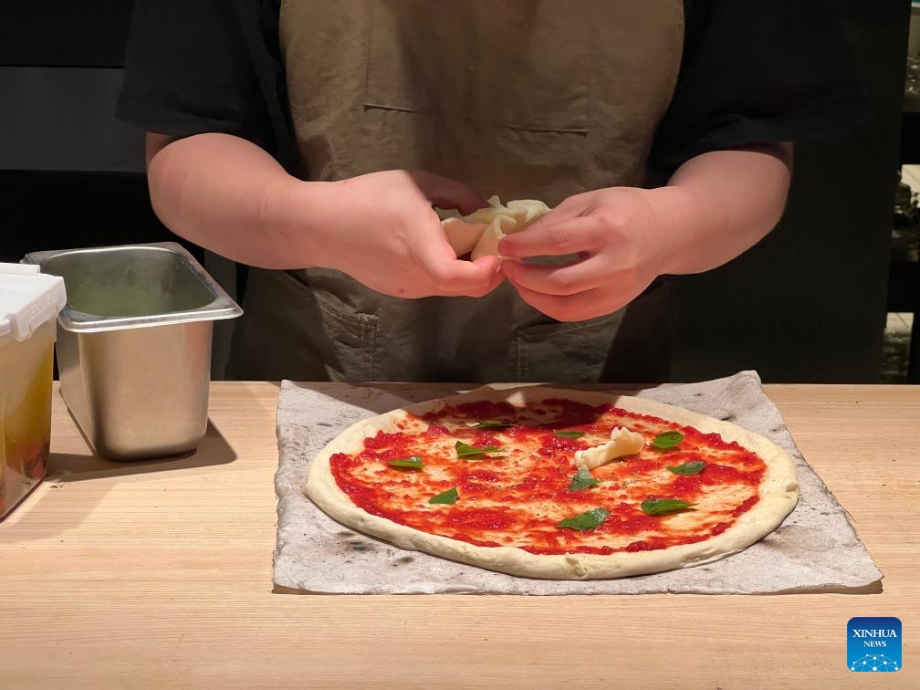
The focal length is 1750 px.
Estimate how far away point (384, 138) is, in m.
1.389
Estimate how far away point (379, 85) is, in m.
1.373
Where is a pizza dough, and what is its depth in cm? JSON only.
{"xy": [562, 563], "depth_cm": 109.1}
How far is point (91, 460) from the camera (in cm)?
124.5
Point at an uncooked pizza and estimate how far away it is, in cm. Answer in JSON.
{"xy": [556, 482], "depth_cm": 122.0}
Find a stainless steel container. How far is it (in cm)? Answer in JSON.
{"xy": [137, 345], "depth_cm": 118.4}
